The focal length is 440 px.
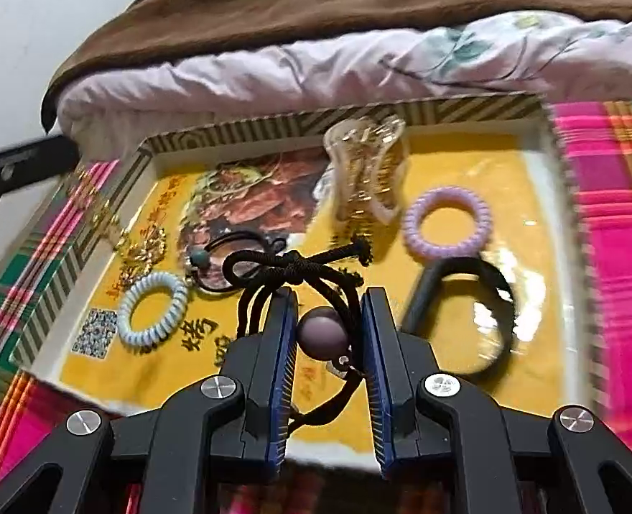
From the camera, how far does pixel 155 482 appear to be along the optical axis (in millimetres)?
56

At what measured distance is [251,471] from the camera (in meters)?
0.068

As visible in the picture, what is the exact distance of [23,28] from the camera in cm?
111.0

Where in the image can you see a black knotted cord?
[298,267]

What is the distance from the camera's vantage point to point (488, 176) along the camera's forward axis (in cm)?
26.2

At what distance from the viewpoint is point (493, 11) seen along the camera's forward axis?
1.639 feet

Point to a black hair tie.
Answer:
(232, 258)

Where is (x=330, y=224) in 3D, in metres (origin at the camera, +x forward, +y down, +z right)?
(0.275, -0.020, 0.009)

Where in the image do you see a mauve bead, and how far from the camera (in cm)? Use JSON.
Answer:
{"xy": [323, 333], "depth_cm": 11.7}

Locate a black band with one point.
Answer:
[461, 316]

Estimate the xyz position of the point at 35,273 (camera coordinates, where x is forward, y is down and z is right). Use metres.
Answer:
(0.348, 0.024, -0.256)

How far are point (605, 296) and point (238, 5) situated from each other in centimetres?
79.9

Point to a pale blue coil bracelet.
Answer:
(152, 308)

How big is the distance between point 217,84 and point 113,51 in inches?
10.39

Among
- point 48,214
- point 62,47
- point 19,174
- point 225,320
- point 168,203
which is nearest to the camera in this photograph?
point 19,174

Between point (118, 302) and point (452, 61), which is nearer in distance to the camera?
point (118, 302)

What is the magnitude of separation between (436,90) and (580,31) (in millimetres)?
205

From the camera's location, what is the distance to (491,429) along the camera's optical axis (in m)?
0.067

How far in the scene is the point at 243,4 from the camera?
0.733 m

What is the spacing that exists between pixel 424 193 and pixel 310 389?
0.132 meters

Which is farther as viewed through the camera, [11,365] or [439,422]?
[11,365]

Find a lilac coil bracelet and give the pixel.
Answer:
(447,223)

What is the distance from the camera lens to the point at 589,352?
0.519 feet
